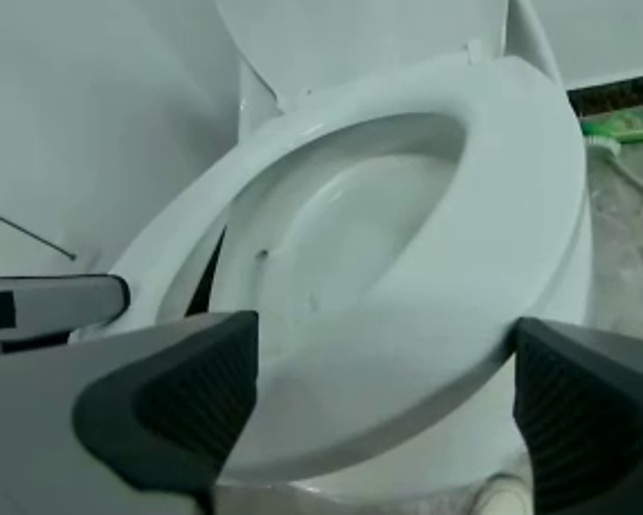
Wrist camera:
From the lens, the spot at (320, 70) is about 40.2 cm away.
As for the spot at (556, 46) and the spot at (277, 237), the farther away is the spot at (556, 46).
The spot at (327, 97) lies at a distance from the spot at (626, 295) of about 60.2 cm.
